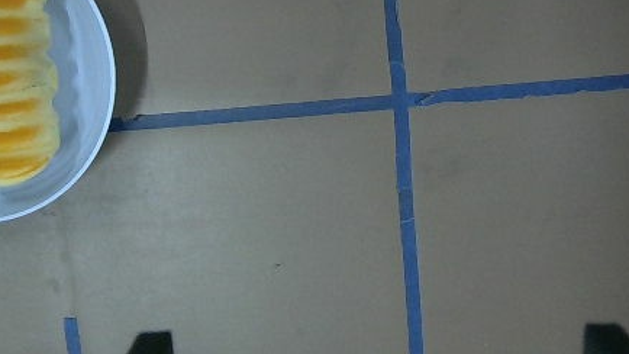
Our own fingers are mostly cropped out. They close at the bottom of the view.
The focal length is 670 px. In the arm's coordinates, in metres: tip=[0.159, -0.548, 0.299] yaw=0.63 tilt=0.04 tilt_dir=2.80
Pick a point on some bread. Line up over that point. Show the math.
Bread: at (0, 70)
Going straight down, the gripper lands at: (354, 151)
Gap right in the image ≈ -0.217 m
Gap up in the image ≈ 0.062 m
Image right, in the arm's axes = (cos(yaw), sin(yaw)) = (cos(0.63), sin(0.63)) = (0.808, 0.589)
Image up, in the arm's axes = (-sin(yaw), cos(yaw)) = (-0.589, 0.808)
Move = gap right × image right + gap up × image up = -0.217 × (0.808, 0.589) + 0.062 × (-0.589, 0.808) = (-0.212, -0.078) m
Goal = tip + move = (0.159, -0.548) + (-0.212, -0.078) = (-0.053, -0.626) m
Distance to move = √((-0.212)² + (-0.078)²) = 0.226 m
Already lined up (within 0.02 m)? 0.226 ≥ 0.02, so no
